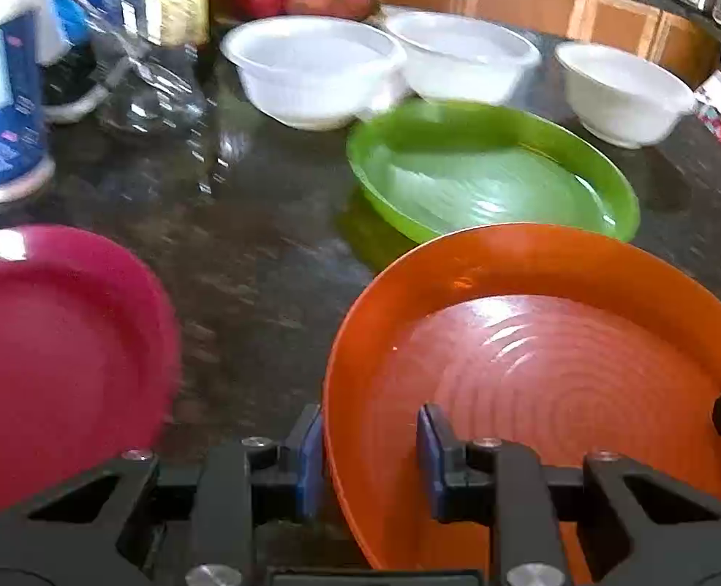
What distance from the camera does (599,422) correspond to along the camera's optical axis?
0.182 meters

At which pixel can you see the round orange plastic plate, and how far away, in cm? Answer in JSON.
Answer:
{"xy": [548, 371], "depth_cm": 19.6}

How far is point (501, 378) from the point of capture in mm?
193

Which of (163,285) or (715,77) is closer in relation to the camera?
(163,285)

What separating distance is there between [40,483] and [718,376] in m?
0.278

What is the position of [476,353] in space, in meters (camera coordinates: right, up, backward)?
(0.043, -0.023, -0.199)

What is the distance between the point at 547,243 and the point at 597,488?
0.154 meters

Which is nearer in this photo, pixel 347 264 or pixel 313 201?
pixel 347 264

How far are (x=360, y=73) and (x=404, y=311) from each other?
0.201 metres

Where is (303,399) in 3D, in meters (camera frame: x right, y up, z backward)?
(-0.024, -0.044, -0.222)

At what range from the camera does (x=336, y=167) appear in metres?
0.352

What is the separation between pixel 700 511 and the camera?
0.070 m

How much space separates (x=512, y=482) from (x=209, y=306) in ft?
0.651

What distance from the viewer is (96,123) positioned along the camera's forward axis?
0.381 meters

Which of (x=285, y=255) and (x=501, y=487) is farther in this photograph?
(x=285, y=255)

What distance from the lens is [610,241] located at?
216mm

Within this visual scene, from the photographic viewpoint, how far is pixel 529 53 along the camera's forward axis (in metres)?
0.412

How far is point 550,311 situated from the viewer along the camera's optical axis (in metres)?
0.216
